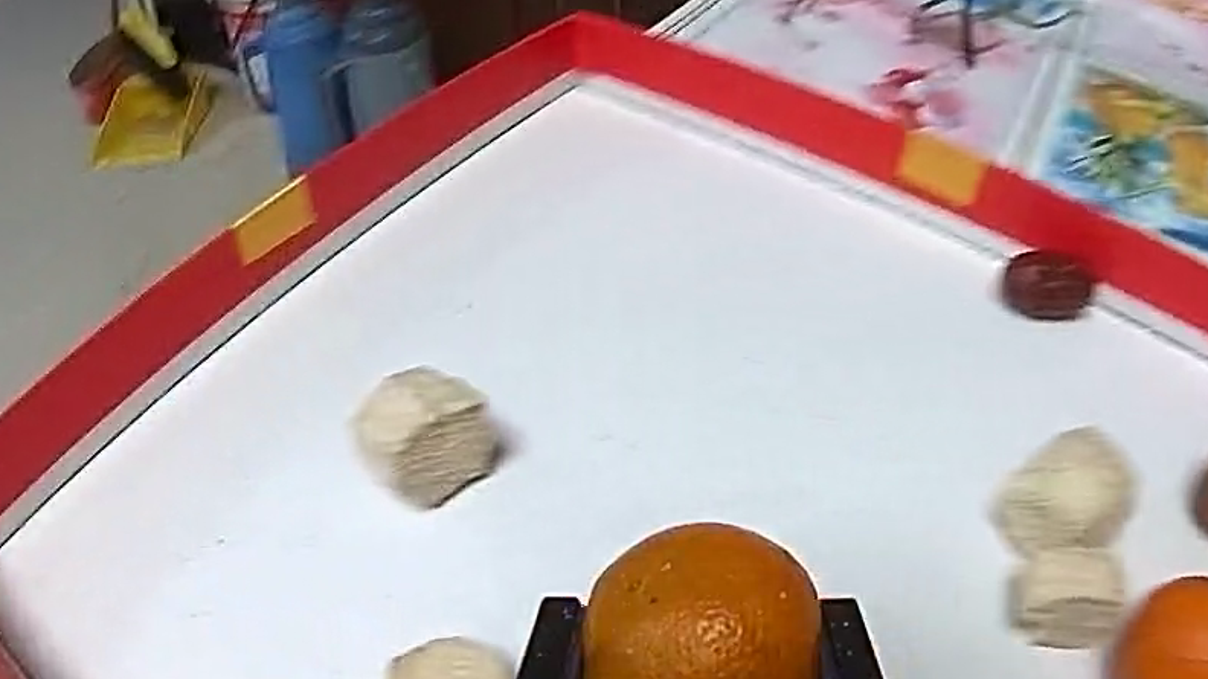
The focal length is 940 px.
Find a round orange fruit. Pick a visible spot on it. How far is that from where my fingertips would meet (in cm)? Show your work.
Where the fingertips would meet: at (696, 626), depth ≈ 13.1 cm
Round orange fruit: at (700, 649), depth ≈ 10.3 cm
Forward = object depth − fingertip depth = 10.3 − 13.1 = -2.8 cm
Right of the fingertips ≈ 0.1 cm
Down from the fingertips ≈ -0.5 cm
Straight-line distance = √(forward² + right² + down²) = √((-2.8)² + 0.1² + (-0.5)²) = 2.8 cm
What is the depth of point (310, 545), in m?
0.19
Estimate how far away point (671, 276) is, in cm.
25.4
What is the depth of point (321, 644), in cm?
17.2
